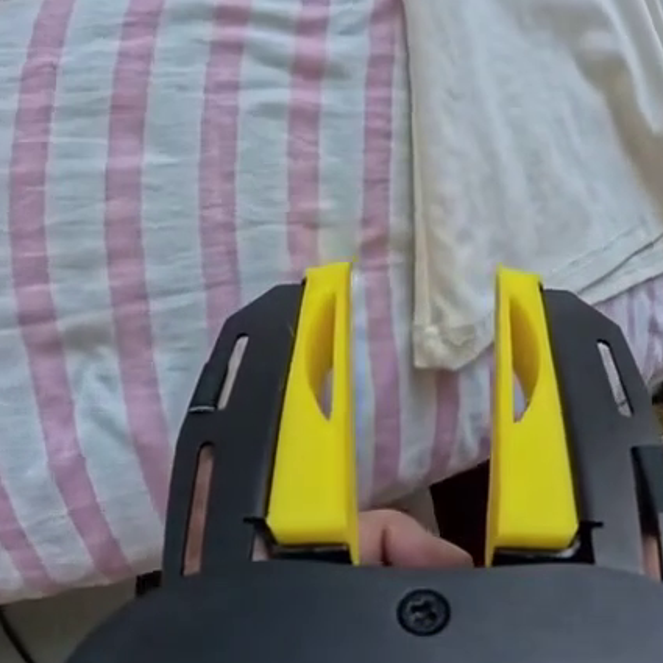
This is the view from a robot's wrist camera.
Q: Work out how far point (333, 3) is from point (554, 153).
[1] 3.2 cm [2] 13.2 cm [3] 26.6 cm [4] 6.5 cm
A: 2
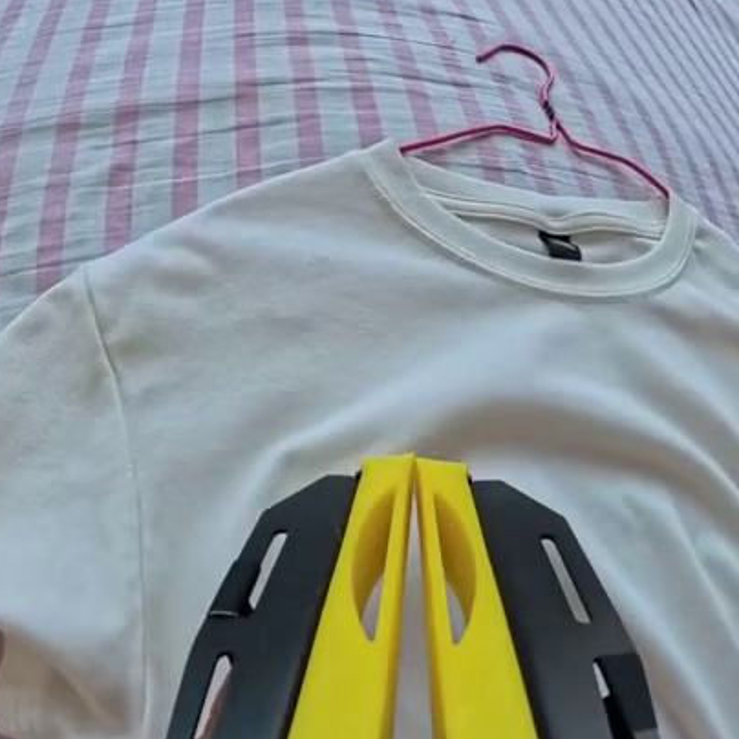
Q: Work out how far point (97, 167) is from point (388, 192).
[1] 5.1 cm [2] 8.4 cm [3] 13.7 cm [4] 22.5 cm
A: 3
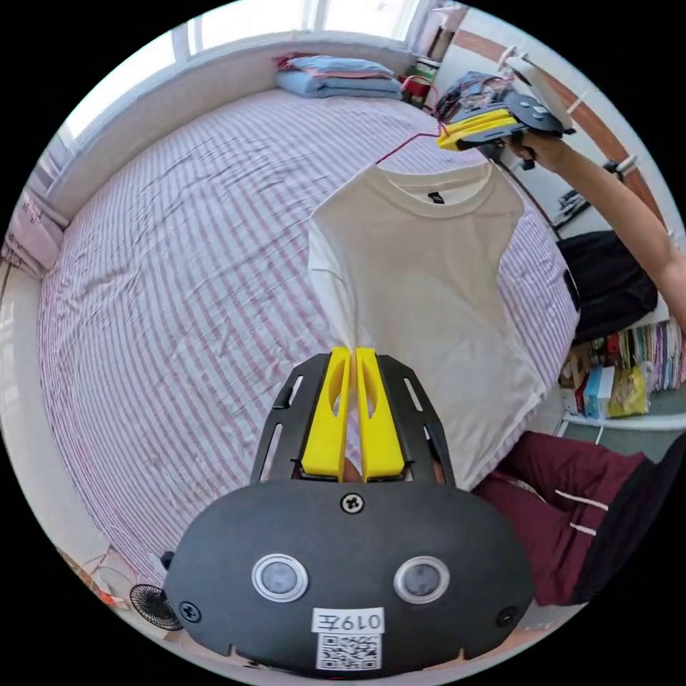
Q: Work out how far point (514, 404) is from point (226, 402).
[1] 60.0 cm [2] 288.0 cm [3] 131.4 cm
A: 1
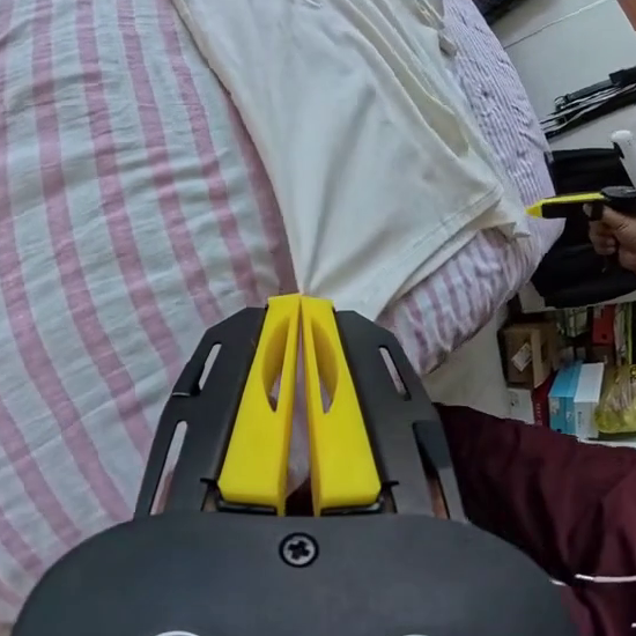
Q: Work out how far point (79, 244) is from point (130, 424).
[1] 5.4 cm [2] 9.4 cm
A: 2
